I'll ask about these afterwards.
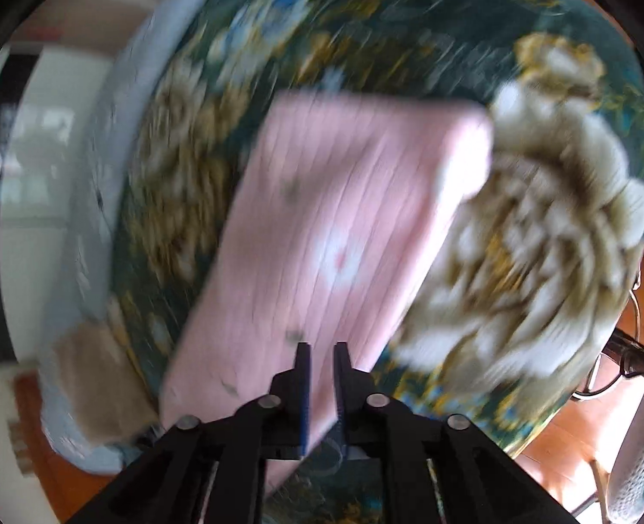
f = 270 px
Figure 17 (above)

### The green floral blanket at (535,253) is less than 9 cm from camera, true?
No

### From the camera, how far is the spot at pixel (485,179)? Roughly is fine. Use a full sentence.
The spot at pixel (485,179) lies at roughly 15 cm from the camera.

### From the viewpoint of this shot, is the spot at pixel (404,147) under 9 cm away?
No

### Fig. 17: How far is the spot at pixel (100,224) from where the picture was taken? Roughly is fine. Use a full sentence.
Along the camera's viewing axis, the spot at pixel (100,224) is 45 cm out.

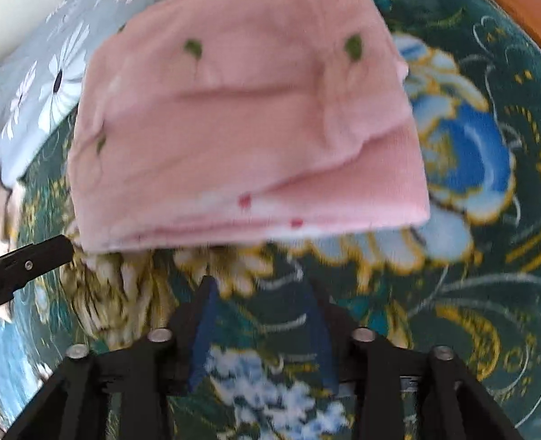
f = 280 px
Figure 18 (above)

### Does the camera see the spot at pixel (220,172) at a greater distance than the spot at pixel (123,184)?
No

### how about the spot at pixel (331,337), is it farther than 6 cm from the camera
Yes

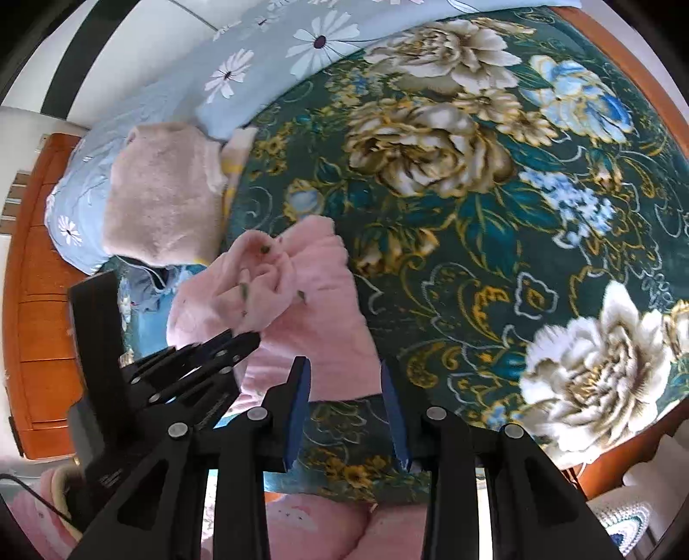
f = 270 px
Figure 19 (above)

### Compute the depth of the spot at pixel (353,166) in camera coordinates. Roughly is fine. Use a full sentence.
The spot at pixel (353,166) has a depth from the camera of 35 cm.

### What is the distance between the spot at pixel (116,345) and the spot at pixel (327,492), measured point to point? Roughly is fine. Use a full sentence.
Taking depth into account, the spot at pixel (116,345) and the spot at pixel (327,492) are 38 cm apart.

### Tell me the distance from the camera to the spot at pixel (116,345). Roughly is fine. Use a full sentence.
The camera sees the spot at pixel (116,345) at a depth of 8 cm.

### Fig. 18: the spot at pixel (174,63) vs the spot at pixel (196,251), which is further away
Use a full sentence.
Between the spot at pixel (174,63) and the spot at pixel (196,251), the more distant from the lens is the spot at pixel (196,251).

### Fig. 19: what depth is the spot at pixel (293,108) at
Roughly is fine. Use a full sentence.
Relative to the camera, the spot at pixel (293,108) sits at a depth of 41 cm.

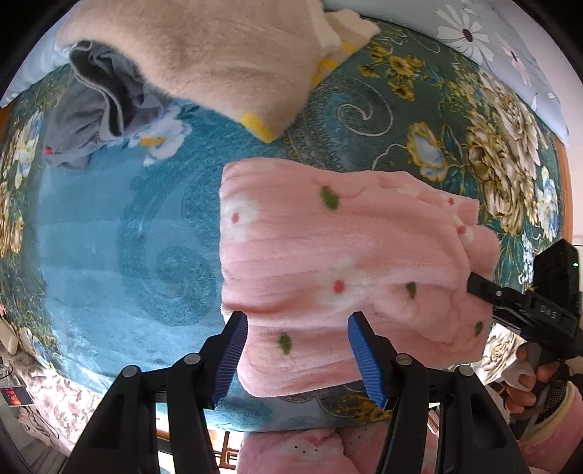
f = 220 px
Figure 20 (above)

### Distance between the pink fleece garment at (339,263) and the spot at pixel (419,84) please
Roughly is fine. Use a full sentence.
The distance of the pink fleece garment at (339,263) from the spot at pixel (419,84) is about 35 cm.

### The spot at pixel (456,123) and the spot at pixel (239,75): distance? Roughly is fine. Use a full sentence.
The actual distance between the spot at pixel (456,123) and the spot at pixel (239,75) is close to 35 cm.

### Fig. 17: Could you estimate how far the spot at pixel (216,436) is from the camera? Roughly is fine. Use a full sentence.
The spot at pixel (216,436) is at a depth of 6 cm.

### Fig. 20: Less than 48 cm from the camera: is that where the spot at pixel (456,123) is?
Yes

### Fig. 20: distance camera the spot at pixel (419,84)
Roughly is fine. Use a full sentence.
The spot at pixel (419,84) is at a depth of 25 cm.

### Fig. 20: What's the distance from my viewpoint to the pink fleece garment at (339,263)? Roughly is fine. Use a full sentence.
The depth of the pink fleece garment at (339,263) is 17 cm.

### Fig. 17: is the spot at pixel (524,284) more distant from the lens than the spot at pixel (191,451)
Yes

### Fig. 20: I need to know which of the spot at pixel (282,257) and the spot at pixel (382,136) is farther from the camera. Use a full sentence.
Out of the spot at pixel (282,257) and the spot at pixel (382,136), the one further from the camera is the spot at pixel (382,136).

